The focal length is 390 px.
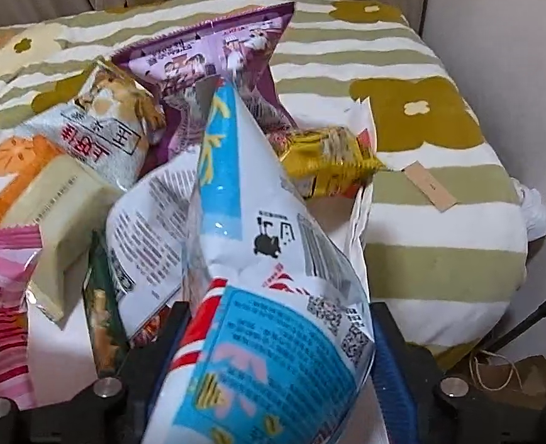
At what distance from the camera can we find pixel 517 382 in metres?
0.59

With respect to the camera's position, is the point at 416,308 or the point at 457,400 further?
the point at 416,308

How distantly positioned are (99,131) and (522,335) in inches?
32.92

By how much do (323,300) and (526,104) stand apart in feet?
2.86

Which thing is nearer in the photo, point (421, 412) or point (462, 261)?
point (421, 412)

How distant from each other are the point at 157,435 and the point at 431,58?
0.92 meters

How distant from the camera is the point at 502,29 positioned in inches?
29.78

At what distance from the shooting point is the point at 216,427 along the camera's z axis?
6.7 cm

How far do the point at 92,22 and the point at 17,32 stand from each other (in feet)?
1.07

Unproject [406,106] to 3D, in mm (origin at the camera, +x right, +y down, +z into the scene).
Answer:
(243, -211, 658)

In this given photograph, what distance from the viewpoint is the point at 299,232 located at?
10.2 centimetres

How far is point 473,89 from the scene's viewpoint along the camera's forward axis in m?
0.91

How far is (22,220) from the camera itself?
20.6cm

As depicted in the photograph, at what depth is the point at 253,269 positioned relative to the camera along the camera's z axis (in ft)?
0.30

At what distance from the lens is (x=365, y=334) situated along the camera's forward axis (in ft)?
0.32

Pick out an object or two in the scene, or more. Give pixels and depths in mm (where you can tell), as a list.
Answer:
- blue-and-white puffed bag (264,264): 92 mm
- gold pack (327,157)
- green biscuit pack (104,320)

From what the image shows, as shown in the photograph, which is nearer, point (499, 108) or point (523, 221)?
point (523, 221)

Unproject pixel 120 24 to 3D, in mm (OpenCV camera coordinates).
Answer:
(-456, -584, 983)
